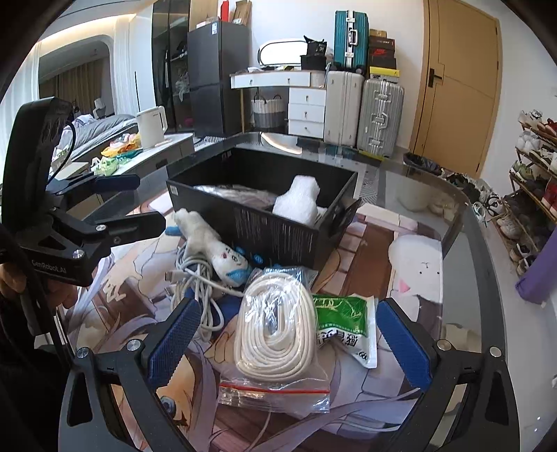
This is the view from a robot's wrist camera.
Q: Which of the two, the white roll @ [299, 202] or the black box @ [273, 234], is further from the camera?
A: The white roll
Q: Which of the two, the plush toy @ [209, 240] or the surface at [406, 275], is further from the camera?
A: The surface at [406, 275]
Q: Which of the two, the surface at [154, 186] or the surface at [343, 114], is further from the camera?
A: The surface at [343, 114]
